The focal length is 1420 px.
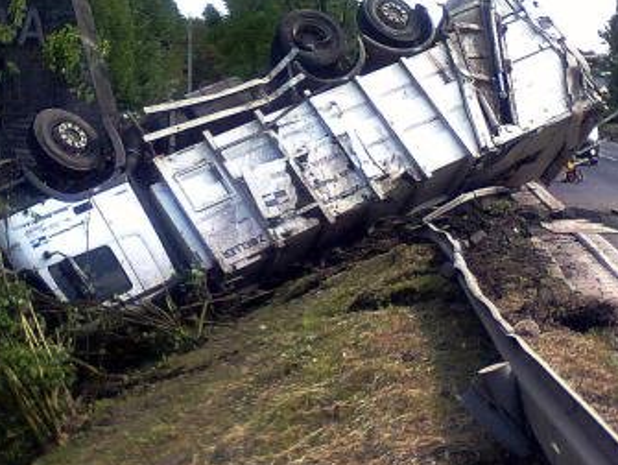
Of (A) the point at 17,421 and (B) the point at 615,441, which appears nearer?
(B) the point at 615,441

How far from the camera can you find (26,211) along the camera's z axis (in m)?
14.0

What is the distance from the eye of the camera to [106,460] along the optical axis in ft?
31.2

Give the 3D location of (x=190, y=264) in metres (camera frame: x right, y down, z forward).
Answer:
(-1.19, 0.32, 14.30)

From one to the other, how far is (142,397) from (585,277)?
3758 millimetres

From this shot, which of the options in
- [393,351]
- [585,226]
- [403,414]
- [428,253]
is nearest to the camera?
[403,414]

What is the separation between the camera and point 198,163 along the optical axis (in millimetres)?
14722

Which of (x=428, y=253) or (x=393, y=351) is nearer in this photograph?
(x=393, y=351)

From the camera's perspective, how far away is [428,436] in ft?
22.4

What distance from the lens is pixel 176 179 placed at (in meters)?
14.6

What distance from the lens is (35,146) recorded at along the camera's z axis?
14.5 meters

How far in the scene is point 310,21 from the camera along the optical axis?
16867 mm

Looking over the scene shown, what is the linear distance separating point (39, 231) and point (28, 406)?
3.65 meters

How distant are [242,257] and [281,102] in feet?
7.05

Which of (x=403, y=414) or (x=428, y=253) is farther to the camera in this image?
(x=428, y=253)

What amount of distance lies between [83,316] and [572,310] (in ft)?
17.5

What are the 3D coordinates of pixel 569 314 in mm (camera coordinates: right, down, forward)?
(1691, 533, 9263)

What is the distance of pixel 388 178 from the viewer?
1527 centimetres

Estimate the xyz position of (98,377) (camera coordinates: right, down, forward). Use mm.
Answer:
(-1879, 1293, 12726)

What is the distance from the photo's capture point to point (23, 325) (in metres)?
10.7

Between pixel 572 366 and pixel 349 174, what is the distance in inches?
297

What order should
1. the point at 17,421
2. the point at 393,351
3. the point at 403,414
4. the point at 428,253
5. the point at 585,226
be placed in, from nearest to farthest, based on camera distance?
the point at 403,414 → the point at 393,351 → the point at 17,421 → the point at 428,253 → the point at 585,226

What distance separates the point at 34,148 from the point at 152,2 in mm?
29030
